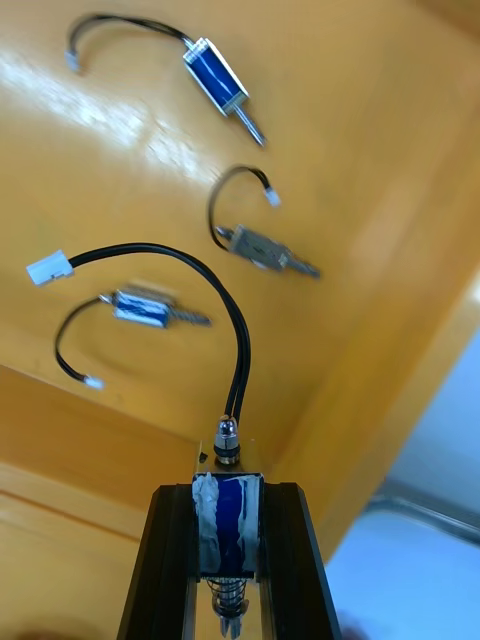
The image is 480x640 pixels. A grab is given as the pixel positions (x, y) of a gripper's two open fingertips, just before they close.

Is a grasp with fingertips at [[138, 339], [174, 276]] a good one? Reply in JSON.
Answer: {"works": true}

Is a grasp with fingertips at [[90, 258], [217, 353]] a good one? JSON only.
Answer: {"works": false, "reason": "blocked"}

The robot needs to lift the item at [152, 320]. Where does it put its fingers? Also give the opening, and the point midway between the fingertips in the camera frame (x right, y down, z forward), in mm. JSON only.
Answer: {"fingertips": [[150, 339], [165, 277]], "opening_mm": 37, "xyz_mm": [-41, -1, 223]}

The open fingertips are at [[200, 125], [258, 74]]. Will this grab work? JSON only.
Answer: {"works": true}

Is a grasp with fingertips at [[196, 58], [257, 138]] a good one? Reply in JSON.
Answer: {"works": false, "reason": "too_narrow"}

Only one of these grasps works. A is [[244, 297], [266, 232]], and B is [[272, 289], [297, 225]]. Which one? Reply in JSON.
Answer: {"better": "B", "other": "blocked"}

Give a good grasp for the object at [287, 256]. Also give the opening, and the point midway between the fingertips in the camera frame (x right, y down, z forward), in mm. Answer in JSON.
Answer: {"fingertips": [[262, 284], [289, 224]], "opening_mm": 36, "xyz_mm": [25, -31, 217]}

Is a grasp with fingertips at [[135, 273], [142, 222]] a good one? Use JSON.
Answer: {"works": true}

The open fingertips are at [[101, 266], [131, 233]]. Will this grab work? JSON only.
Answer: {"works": false, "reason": "finger_hits_object"}

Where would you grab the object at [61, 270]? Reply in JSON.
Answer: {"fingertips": [[139, 273], [146, 220]]}

